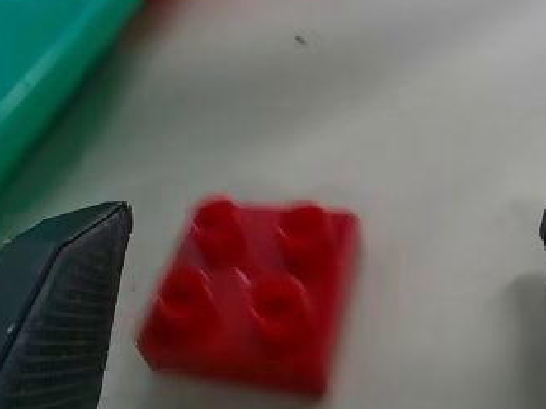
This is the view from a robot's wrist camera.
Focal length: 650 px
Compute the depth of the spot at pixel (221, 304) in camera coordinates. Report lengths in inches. That's 4.4 inches.
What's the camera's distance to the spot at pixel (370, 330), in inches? Looks like 4.4 inches.
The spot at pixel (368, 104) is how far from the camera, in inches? 6.0 inches, roughly.
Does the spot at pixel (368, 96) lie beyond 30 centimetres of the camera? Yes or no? no
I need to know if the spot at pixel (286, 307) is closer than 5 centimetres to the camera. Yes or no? no
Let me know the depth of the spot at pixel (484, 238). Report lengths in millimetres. I'd estimate 116 millimetres.
